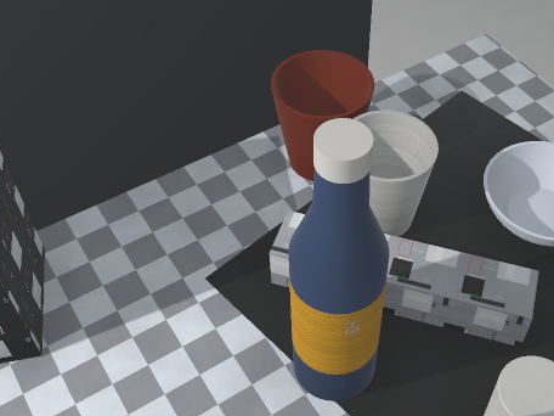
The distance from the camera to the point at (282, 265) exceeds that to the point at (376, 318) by 11cm.
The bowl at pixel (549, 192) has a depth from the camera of 64cm.
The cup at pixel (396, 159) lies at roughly 62cm from the camera.
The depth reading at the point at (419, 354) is 55cm.
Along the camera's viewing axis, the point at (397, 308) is 57cm out.
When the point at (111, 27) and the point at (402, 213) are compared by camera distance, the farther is the point at (111, 27).
